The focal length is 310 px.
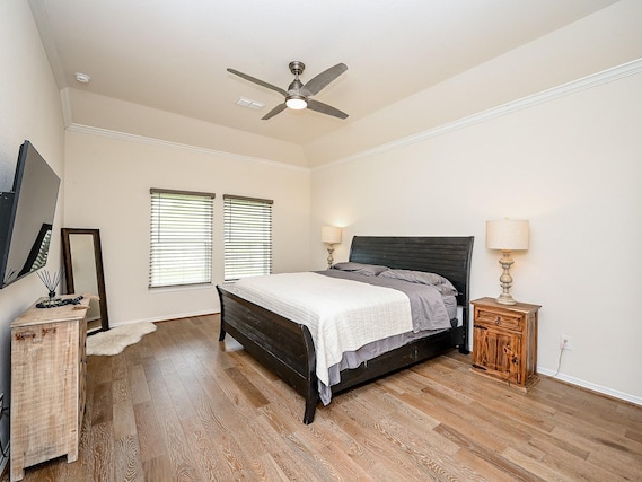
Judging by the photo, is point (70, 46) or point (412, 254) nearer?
point (70, 46)

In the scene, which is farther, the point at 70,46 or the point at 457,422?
the point at 70,46

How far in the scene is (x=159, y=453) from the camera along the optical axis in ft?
6.28

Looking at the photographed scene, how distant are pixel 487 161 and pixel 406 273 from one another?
63.9 inches

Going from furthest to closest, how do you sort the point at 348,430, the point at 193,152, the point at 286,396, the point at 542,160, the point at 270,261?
the point at 270,261, the point at 193,152, the point at 542,160, the point at 286,396, the point at 348,430

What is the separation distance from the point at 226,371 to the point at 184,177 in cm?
339

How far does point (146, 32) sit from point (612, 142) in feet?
13.8

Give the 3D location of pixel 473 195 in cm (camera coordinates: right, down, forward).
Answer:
(186, -55, 373)

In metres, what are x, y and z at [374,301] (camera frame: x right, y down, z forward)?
(0.47, 0.55, 2.73)

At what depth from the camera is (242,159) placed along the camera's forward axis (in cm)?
565

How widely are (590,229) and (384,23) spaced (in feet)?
8.54

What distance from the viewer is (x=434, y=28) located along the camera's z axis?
2.58 meters

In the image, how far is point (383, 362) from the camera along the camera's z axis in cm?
277

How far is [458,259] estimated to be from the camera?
12.2 feet

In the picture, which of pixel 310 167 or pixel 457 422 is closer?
pixel 457 422

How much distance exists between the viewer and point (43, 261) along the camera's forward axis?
245 cm

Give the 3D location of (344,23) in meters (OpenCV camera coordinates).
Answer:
(0.20, -1.80, 2.53)

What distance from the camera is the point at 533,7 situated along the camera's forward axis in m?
2.32

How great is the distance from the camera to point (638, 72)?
256 cm

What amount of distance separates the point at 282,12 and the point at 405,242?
309 cm

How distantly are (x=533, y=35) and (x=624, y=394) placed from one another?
125 inches

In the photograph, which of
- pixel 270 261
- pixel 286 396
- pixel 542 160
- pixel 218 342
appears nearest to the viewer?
pixel 286 396

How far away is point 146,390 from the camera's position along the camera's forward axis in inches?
106
